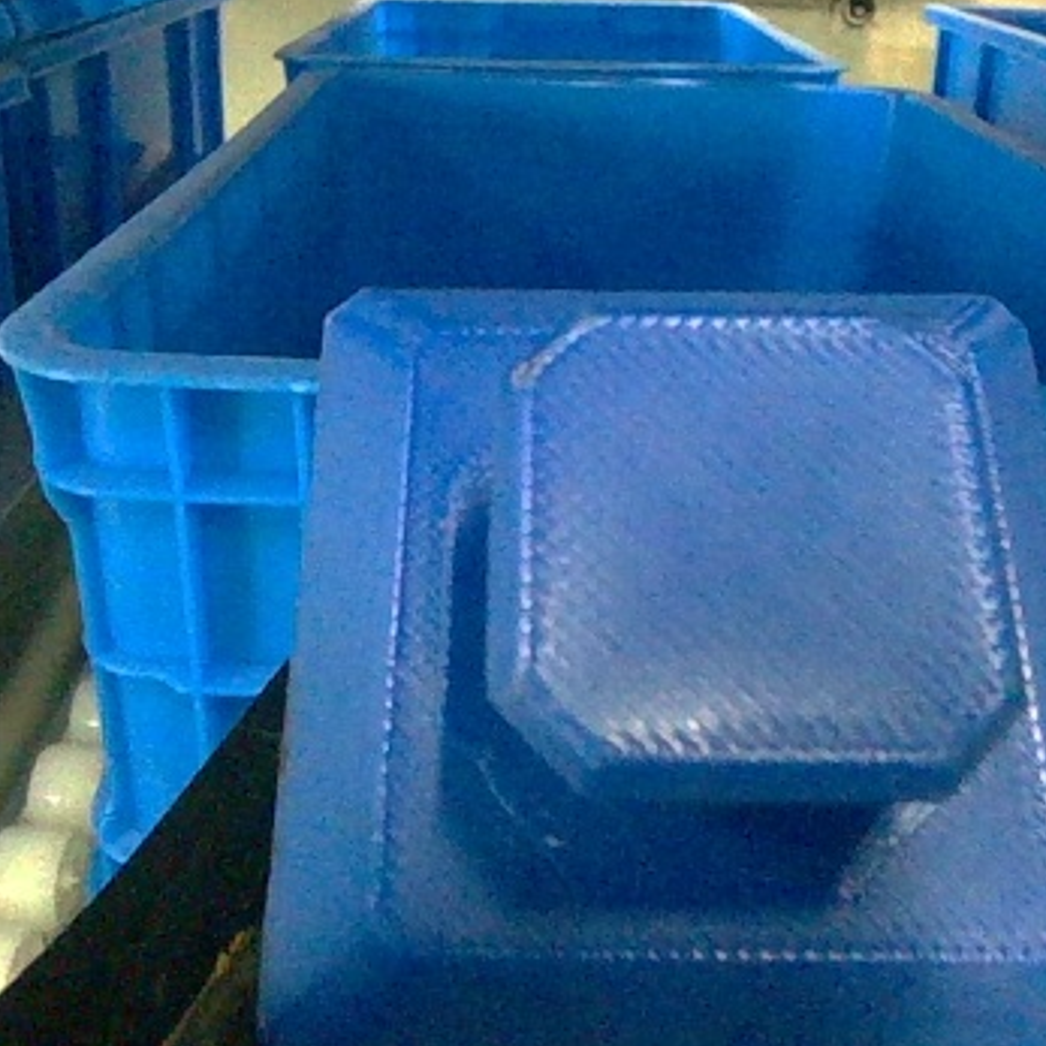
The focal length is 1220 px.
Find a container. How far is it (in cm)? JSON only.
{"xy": [706, 25], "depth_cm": 103.5}
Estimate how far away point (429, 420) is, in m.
0.07
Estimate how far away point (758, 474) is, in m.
0.06
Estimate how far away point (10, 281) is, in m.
0.60
